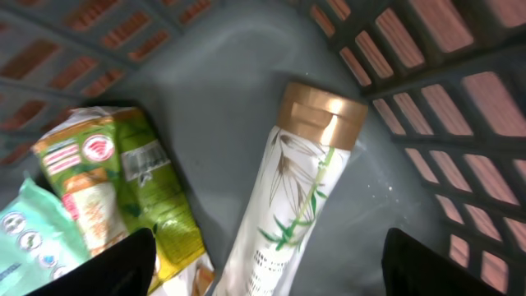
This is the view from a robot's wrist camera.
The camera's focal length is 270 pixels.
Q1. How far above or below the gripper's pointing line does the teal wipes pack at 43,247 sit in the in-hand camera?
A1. down by 64 mm

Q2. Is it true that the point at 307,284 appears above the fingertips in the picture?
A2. no

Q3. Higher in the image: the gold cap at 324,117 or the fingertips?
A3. the gold cap at 324,117

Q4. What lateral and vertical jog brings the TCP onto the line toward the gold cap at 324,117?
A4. right by 31 mm, then up by 28 mm

